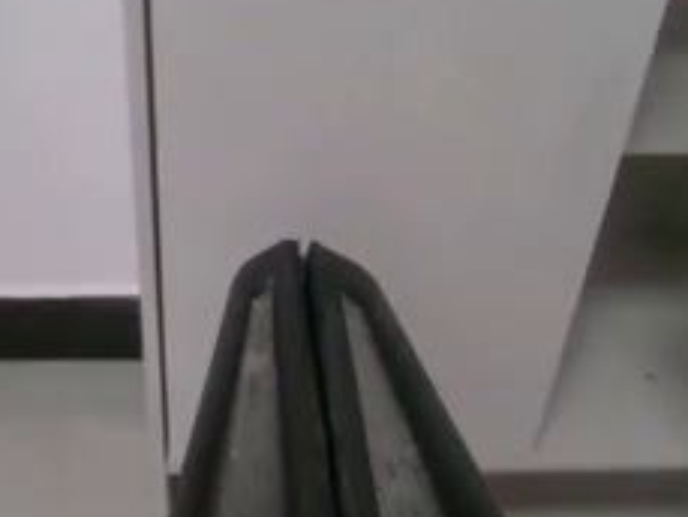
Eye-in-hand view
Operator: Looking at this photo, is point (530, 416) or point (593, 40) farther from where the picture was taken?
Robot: Point (530, 416)
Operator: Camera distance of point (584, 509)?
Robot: 0.716 m
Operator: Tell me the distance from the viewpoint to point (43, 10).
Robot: 0.637 m
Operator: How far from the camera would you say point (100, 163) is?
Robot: 0.705 m
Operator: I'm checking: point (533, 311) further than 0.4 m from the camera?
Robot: Yep
